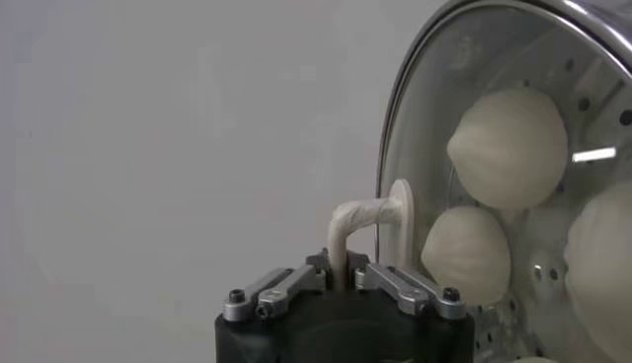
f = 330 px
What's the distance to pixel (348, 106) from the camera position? 58.1 centimetres.
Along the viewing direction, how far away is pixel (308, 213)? 54.1 centimetres.
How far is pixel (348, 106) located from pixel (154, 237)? 38.6 centimetres.
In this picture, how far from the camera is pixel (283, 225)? 53.2 centimetres.
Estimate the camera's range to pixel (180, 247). 50.0 centimetres.
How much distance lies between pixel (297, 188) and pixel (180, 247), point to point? 20.5 centimetres.
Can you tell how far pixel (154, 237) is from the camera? 49.6 centimetres.
